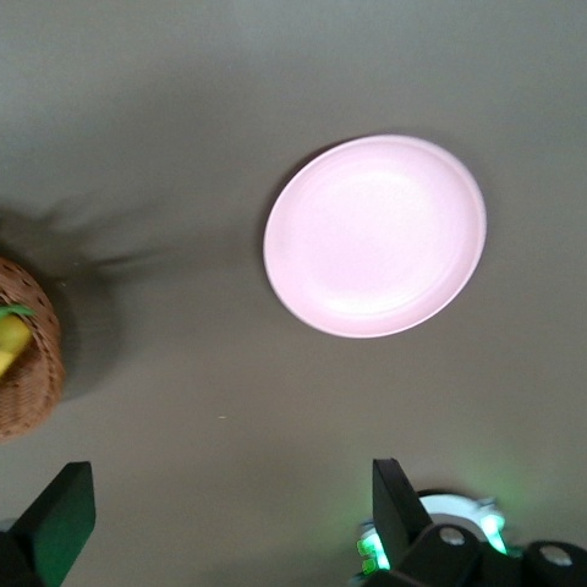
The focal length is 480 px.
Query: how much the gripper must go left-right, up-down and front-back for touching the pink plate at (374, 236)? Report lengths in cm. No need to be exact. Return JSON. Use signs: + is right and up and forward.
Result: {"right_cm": 12, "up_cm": 8, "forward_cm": 29}
